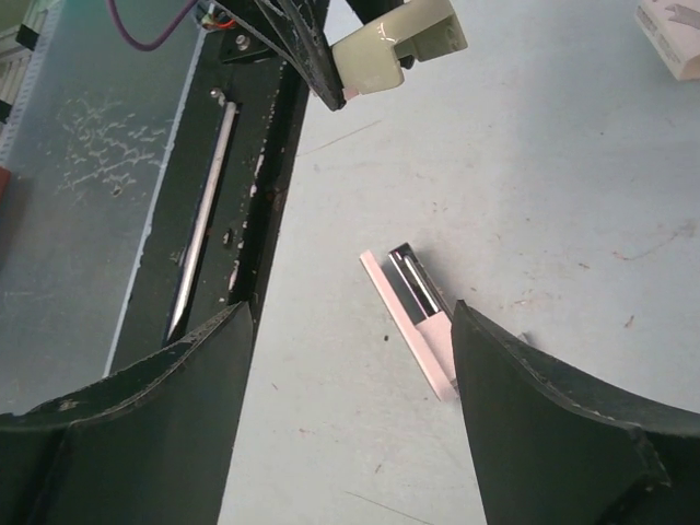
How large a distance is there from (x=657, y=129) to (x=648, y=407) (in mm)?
244

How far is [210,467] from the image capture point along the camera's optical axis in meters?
0.107

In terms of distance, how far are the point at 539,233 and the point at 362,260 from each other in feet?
0.352

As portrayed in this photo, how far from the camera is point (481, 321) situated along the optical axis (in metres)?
0.127

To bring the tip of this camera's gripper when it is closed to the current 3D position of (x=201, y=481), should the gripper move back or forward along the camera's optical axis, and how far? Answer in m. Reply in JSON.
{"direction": "back", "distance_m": 0.048}

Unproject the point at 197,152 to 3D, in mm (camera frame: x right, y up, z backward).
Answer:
(-144, 104, -446)

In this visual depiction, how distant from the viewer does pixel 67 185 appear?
54.6 centimetres

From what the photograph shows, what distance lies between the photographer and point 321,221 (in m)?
0.358

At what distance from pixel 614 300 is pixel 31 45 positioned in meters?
0.843

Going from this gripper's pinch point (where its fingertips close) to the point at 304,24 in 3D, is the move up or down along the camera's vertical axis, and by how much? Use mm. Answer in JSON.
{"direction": "up", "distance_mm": 103}

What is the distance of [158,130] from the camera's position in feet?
1.599

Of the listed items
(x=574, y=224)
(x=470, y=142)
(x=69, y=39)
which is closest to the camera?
(x=574, y=224)

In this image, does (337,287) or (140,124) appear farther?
(140,124)

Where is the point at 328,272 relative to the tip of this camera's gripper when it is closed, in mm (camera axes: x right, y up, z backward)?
(-15, 9, -192)

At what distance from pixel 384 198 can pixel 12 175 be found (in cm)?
55.2

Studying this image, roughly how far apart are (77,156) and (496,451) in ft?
1.951

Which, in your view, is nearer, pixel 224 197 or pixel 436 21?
pixel 436 21

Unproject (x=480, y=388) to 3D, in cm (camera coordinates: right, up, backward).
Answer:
(3.2, -3.1, -11.6)

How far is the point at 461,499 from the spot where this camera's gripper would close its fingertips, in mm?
167

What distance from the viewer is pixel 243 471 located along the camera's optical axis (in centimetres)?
32.9

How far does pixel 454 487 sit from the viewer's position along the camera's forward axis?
0.260 metres

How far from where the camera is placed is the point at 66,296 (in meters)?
0.483

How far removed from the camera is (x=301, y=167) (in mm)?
383

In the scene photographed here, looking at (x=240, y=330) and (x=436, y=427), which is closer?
(x=240, y=330)

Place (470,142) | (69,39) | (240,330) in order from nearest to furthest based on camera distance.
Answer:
(240,330) < (470,142) < (69,39)

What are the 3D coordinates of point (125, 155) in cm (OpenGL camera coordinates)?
(-24.0, 11.4, -50.4)

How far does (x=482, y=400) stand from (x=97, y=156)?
54.3cm
